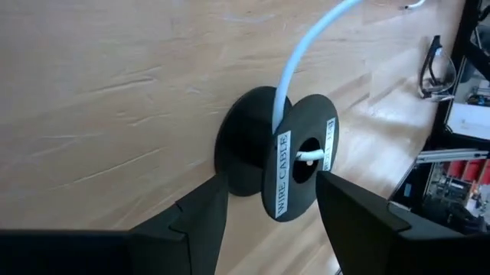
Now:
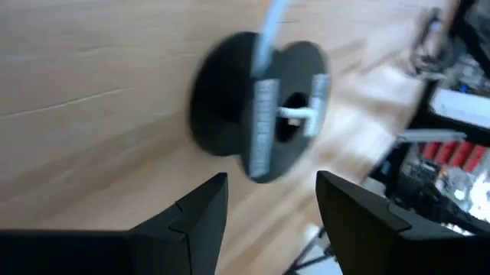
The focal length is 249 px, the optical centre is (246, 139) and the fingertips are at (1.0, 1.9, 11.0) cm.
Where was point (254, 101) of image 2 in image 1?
[276, 152]
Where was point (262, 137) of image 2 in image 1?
[283, 181]
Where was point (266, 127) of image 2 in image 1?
[285, 172]
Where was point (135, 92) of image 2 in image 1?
[171, 148]
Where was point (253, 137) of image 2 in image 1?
[275, 182]
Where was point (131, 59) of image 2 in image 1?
[168, 123]
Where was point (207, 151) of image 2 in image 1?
[233, 193]
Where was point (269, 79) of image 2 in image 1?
[286, 131]
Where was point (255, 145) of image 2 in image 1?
[277, 189]
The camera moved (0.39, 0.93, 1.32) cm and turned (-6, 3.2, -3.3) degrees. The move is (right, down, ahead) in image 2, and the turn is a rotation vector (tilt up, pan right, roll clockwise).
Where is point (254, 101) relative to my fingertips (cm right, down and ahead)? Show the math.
Match in image 1: (276, 152)
Lens distortion: small
Corrected for the turn = (276, 152) rotated by (6, -3.2, 3.3) degrees = (262, 127)
Parallax in y = 127 - 101 = 26 px
Pixels from centre = 127 - 139 = -12 px
Depth = (focal length * move down - pixels from centre * move ahead) / parallax = (249 * 0.93 - (-12) * 1.32) / 26 = (231.57 - (-15.84)) / 26 = 247.41 / 26 = 9.5 cm
Right of the camera = (x - centre x) * depth / focal length = (254 - 246) * 9.5 / 249 = 0.3 cm
Down from the camera = (y - centre y) * depth / focal length = (101 - 139) * 9.5 / 249 = -1.4 cm
From the fingertips = (right, down, depth) - fingertips = (0.3, -1.4, 9.5) - (1.0, 1.9, 11.0) = (-0.7, -3.3, -1.5) cm
Would closing now pinch that exact spot? no
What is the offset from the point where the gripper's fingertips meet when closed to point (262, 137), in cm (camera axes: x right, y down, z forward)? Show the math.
Match in image 1: (283, 181)
Lens distortion: small
Corrected for the turn = (283, 181) rotated by (6, -3.2, 3.3) degrees = (267, 156)
Parallax in y = 156 - 137 = 19 px
Pixels from centre = 156 - 139 = 17 px
Depth = (focal length * move down - pixels from centre * move ahead) / parallax = (249 * 0.93 - 17 * 1.32) / 19 = (231.57 - 22.44) / 19 = 209.13 / 19 = 11.0 cm
Right of the camera = (x - centre x) * depth / focal length = (262 - 246) * 11.0 / 249 = 0.7 cm
Down from the camera = (y - centre y) * depth / focal length = (137 - 139) * 11.0 / 249 = -0.1 cm
From the fingertips = (right, down, depth) - fingertips = (0.7, -0.1, 11.0) - (1.0, 1.9, 11.0) = (-0.3, -2.0, 0.0) cm
Would closing now pinch that exact spot? no
